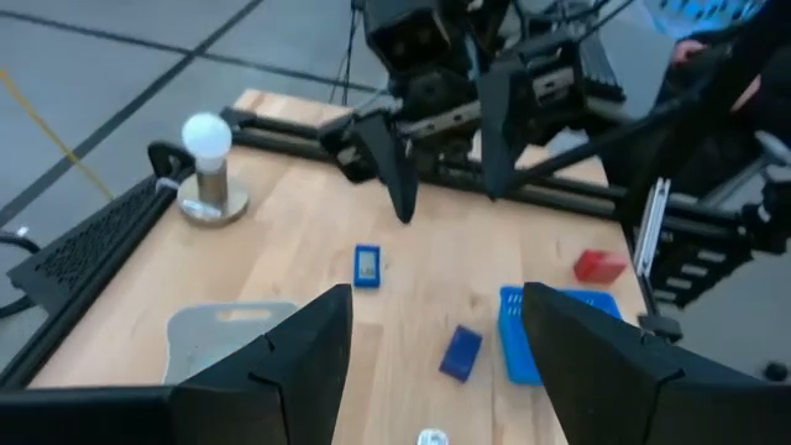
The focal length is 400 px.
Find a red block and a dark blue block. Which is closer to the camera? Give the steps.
Red block: pixel (600, 266), depth ≈ 57.8 cm
Dark blue block: pixel (465, 341), depth ≈ 49.1 cm
Depths: 49.1 < 57.8
Closer to the camera: dark blue block
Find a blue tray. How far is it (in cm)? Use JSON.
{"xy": [520, 364], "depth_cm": 47.4}
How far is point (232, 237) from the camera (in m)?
0.57
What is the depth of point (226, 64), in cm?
252.2
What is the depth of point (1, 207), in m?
1.54
